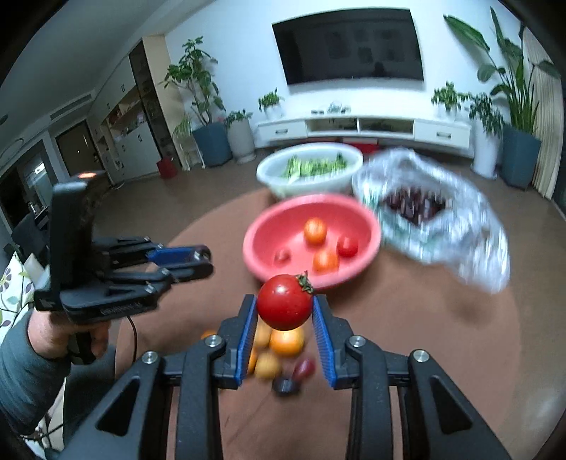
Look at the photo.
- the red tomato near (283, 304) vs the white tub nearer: the red tomato
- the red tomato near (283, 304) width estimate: 3 centimetres
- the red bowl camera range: 37 centimetres
